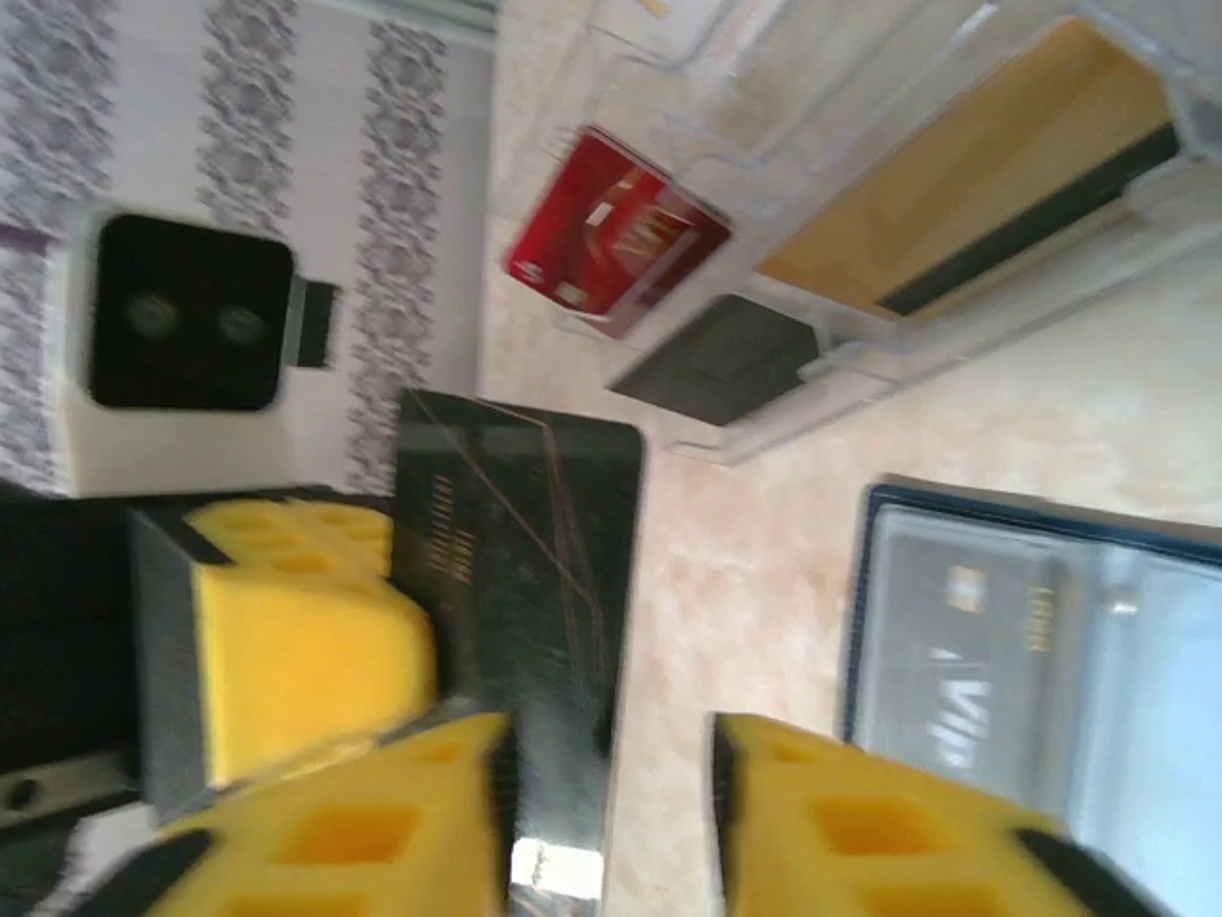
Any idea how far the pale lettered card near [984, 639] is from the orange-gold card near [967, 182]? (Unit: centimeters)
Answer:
My estimate is 10.9 centimeters.
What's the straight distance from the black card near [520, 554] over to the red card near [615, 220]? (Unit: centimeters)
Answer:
About 17.0 centimeters apart.
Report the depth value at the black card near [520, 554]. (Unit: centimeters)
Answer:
The camera is 10.1 centimeters from the black card near [520, 554].
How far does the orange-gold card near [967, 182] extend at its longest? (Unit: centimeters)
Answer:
Maybe 8.6 centimeters.
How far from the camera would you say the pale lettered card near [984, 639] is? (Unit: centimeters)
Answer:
18.7 centimeters, roughly.
